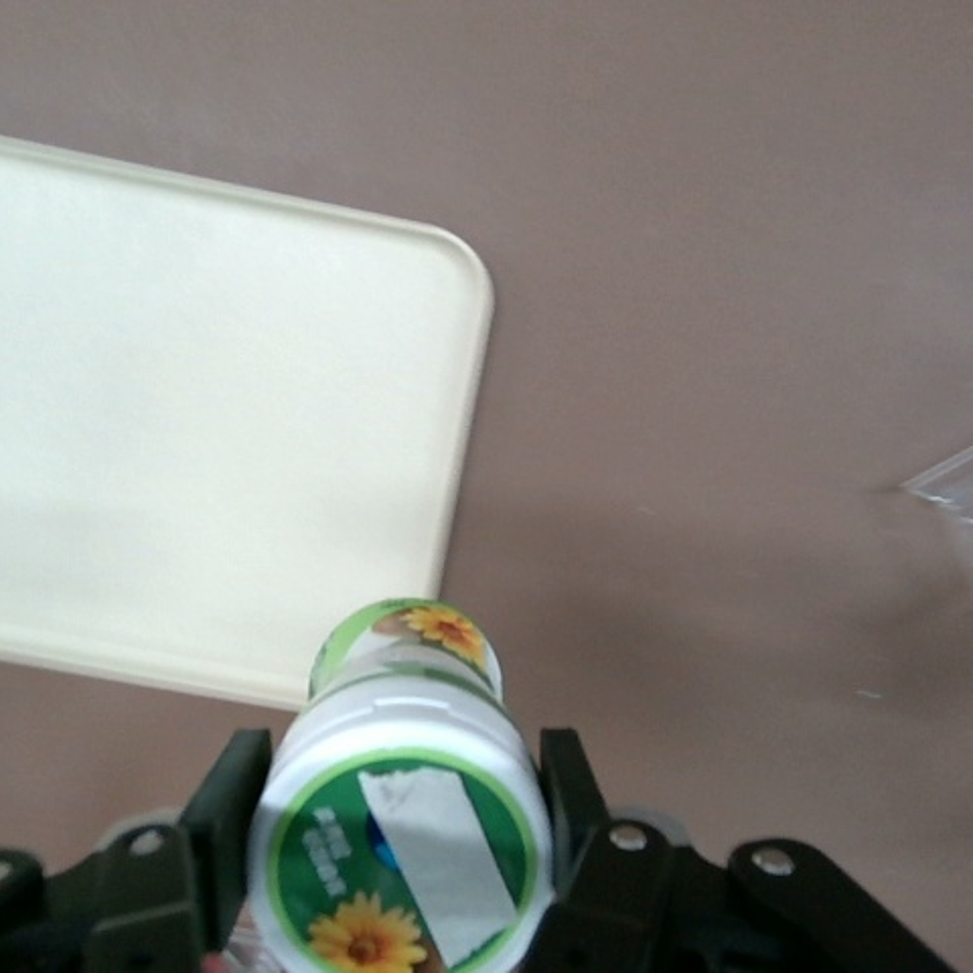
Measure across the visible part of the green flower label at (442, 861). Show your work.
True size ≈ 4.4 cm
Edge pixels: (270, 861), (536, 861)
Size in the image = 536 - 270 = 266 px
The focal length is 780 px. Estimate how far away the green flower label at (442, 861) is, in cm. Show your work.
Distance = focal length * true size / size in the image = 780 * 4.4 / 266 = 12.9 cm
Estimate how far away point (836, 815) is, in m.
0.470
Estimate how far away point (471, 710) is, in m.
0.137
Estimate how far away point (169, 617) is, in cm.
43.3
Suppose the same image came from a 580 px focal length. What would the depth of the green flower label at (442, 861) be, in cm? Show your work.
Distance = focal length * true size / size in the image = 580 * 4.4 / 266 = 9.6 cm
